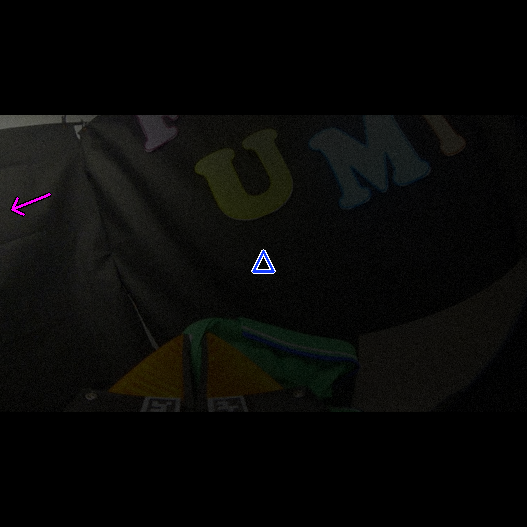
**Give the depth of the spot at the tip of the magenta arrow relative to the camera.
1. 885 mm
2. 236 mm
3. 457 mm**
3. 457 mm

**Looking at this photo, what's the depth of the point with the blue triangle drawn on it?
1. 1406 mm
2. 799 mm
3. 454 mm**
2. 799 mm

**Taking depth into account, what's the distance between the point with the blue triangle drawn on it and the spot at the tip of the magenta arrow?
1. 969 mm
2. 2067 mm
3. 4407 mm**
1. 969 mm

